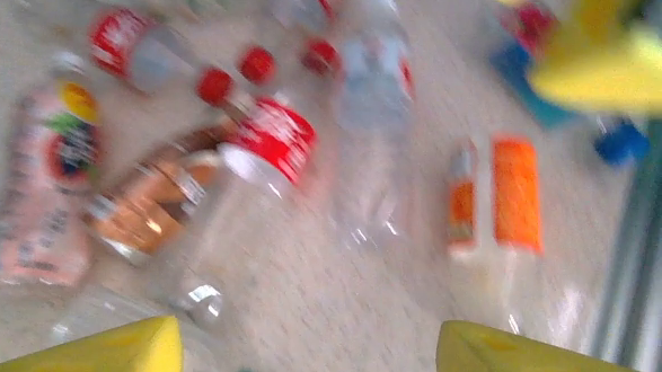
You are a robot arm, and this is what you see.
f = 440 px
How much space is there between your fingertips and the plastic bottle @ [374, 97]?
25.2 cm
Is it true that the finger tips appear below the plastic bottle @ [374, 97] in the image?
yes
